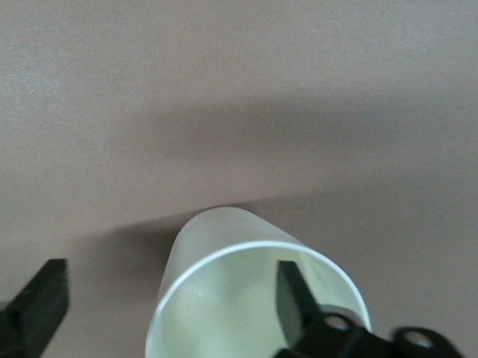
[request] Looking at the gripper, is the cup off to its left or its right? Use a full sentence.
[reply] Aligning the TCP with the cup requires a shift to the right.
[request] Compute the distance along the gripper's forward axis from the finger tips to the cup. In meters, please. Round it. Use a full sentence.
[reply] Along the tool axis, the cup sits beyond the tool tip by 0.03 m.
